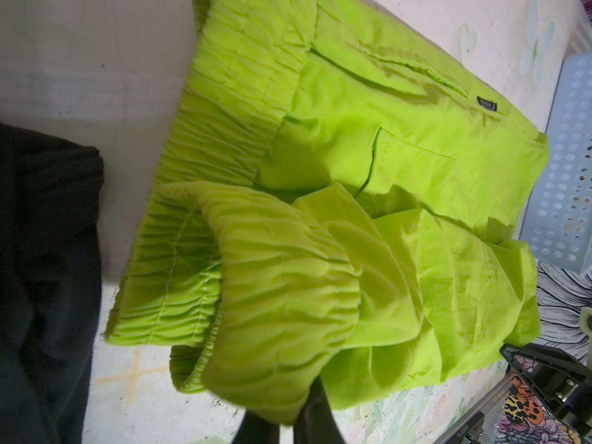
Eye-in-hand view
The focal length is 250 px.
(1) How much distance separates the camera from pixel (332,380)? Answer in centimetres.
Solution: around 13.9 centimetres
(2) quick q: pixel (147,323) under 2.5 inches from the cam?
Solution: no
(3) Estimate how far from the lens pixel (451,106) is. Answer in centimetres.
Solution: around 21.0 centimetres
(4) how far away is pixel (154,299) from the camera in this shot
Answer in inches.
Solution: around 4.2 inches
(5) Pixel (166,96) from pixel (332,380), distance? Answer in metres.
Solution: around 0.161 metres
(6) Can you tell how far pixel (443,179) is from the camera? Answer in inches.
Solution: around 9.9 inches
